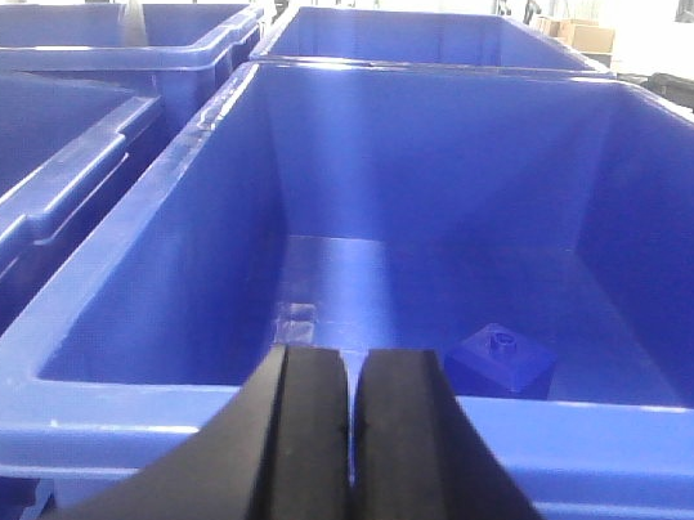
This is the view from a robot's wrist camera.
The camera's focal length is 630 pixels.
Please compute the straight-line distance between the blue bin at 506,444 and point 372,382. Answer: around 5.9 cm
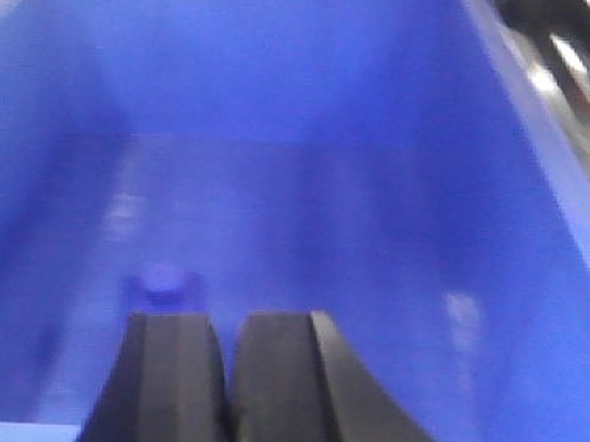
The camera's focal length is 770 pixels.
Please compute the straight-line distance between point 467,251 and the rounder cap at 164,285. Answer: around 19.6 cm
